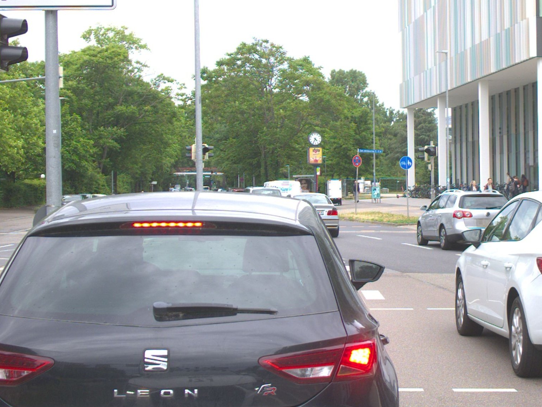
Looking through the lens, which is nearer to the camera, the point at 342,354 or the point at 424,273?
the point at 342,354

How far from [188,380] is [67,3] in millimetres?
12622

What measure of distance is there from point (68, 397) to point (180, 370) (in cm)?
38

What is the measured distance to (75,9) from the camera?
630 inches

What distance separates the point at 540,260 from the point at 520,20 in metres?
63.1

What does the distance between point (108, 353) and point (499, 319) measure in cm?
663

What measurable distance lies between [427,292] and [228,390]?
13.5 meters

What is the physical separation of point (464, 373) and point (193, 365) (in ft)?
19.7

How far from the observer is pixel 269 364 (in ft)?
13.4

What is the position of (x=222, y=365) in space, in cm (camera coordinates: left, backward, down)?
(16, -403, 53)

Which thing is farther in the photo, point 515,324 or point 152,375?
point 515,324

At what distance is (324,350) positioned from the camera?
420cm

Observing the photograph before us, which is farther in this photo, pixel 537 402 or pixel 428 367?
pixel 428 367

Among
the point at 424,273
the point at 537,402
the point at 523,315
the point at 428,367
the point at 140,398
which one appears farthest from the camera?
the point at 424,273

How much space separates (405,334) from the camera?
1224 centimetres

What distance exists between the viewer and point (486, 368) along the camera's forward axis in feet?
32.8

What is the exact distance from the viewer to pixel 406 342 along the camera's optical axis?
38.1ft

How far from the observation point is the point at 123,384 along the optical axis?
405 cm

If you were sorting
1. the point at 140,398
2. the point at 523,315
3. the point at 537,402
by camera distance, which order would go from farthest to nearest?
1. the point at 523,315
2. the point at 537,402
3. the point at 140,398

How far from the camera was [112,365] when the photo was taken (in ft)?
13.1

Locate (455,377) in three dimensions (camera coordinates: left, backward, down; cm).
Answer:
(-146, -962, 137)

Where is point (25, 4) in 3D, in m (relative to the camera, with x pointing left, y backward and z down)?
(3.23, -16.01, -2.59)

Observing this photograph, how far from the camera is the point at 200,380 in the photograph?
411 centimetres
